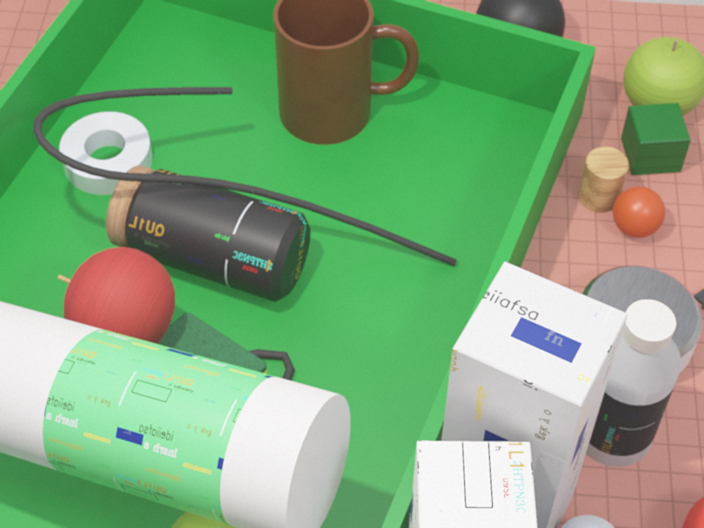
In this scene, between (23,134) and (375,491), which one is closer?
(375,491)

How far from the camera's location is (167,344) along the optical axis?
0.89 metres

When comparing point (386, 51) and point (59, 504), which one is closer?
point (59, 504)

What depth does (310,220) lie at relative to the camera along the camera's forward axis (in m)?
1.00

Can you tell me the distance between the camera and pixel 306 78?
0.99 metres

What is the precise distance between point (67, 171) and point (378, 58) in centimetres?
27.5

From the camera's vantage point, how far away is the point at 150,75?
1094mm

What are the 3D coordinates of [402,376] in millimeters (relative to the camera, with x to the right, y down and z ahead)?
(36, 78, 920)

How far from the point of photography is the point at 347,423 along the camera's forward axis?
0.77 meters

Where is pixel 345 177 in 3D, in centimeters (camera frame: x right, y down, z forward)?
(-0.5, -6.8, 102.9)

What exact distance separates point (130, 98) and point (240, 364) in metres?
0.30

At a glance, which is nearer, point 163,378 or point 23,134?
point 163,378

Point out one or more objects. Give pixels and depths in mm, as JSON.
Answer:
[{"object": "ball", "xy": [639, 212], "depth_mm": 970}]

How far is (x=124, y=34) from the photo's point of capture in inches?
44.21

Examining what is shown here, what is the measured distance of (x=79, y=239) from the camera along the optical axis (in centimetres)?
99.1

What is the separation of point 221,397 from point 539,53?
1.440ft

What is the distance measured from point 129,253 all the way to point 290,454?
0.719 feet

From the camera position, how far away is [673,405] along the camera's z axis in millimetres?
911
